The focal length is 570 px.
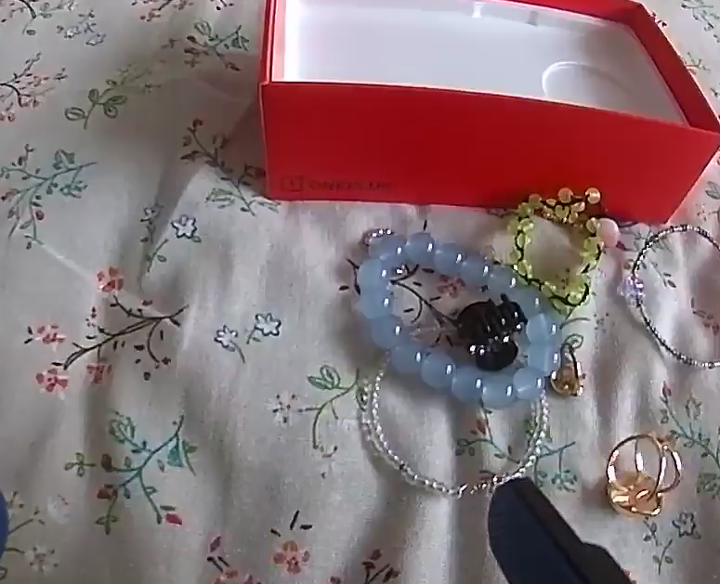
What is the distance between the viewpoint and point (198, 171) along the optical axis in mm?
213

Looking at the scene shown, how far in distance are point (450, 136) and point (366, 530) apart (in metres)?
0.13

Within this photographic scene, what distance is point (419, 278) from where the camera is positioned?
0.21 metres

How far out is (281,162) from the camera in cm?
19.9

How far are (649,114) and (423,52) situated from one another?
0.332 ft

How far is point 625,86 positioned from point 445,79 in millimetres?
89

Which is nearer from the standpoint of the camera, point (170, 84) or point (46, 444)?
point (46, 444)

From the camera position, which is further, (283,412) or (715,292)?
(715,292)

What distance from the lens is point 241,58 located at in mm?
252

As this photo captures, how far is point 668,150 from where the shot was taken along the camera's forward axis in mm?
194

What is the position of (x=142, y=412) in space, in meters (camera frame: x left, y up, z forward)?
(0.068, -0.038, 0.169)

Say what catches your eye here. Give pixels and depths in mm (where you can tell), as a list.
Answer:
- black charm [485, 323]: 190 mm
- clear bead bracelet [454, 458]
- floral bedspread [83, 204]: 203 mm

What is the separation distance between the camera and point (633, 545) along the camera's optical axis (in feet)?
0.55

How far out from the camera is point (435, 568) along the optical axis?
0.513 feet

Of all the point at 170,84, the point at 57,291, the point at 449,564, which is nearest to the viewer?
the point at 449,564

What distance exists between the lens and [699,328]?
20.8cm

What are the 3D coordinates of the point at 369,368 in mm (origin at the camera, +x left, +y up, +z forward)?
(-3, -25, 189)

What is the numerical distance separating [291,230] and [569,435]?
0.12 metres
